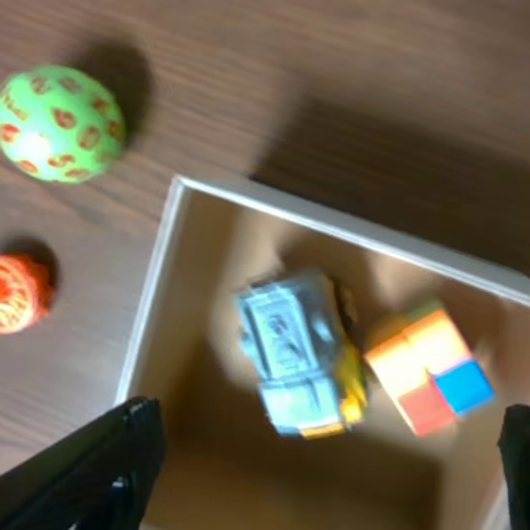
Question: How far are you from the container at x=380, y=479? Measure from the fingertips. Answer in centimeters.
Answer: 26.2 centimeters

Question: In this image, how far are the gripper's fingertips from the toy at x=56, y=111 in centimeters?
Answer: 24.1 centimeters

